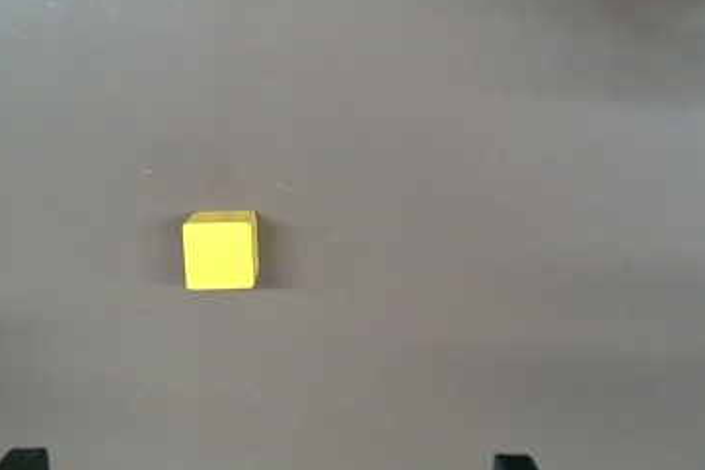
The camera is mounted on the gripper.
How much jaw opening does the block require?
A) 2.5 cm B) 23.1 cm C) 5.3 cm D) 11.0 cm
C
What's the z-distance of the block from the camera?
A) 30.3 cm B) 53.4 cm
B
